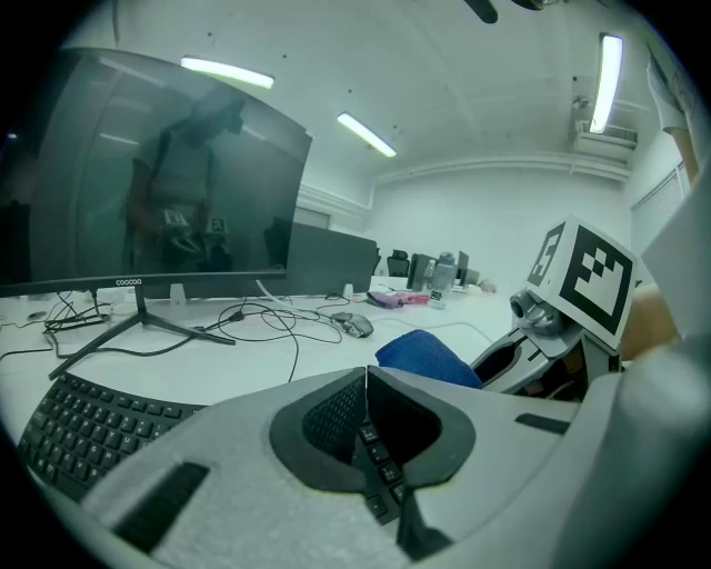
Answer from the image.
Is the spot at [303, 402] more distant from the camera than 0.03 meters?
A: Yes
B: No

A

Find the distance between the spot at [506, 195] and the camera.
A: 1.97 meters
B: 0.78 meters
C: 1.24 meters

A

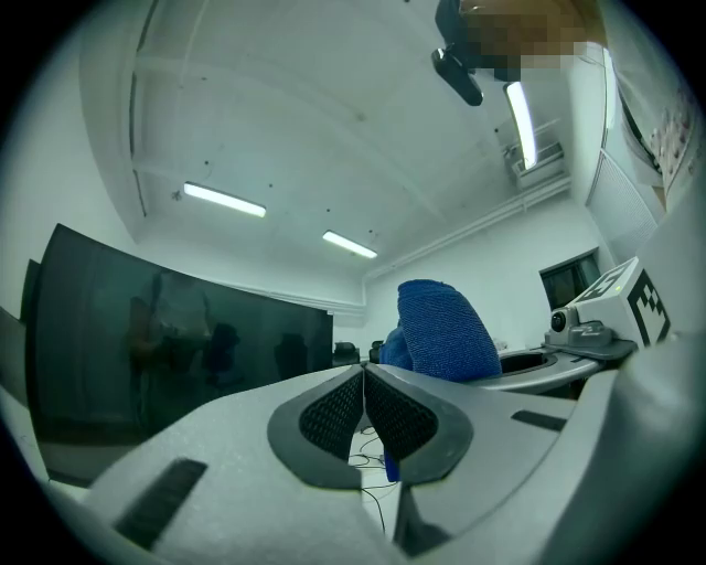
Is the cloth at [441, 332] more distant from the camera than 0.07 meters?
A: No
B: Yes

B

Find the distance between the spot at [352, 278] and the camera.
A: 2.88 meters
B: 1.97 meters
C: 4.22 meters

C

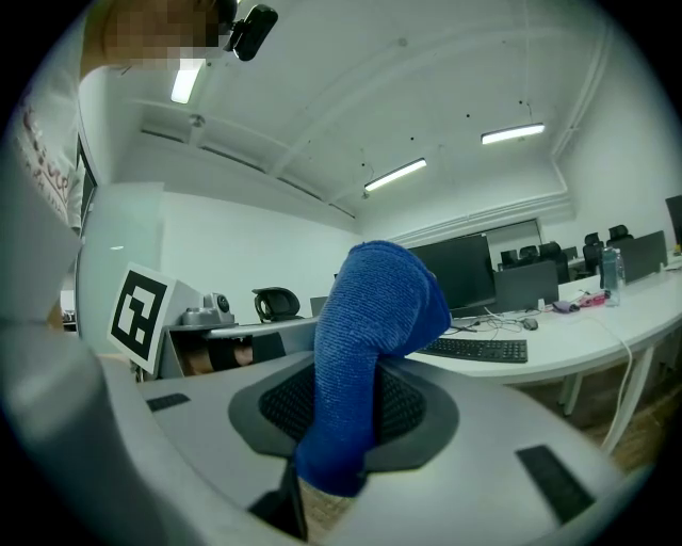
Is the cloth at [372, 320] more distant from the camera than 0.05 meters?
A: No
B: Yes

B

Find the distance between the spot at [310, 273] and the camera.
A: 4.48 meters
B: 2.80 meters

B

